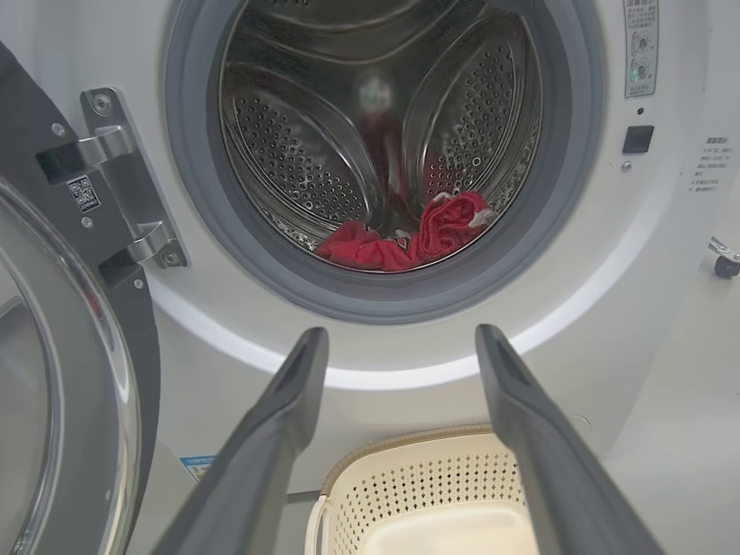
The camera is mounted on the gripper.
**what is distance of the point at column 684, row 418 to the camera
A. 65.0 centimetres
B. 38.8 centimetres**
A

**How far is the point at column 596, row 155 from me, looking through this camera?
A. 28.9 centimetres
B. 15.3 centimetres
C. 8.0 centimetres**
A

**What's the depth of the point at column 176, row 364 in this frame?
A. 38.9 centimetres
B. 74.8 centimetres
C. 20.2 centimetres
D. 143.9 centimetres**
A

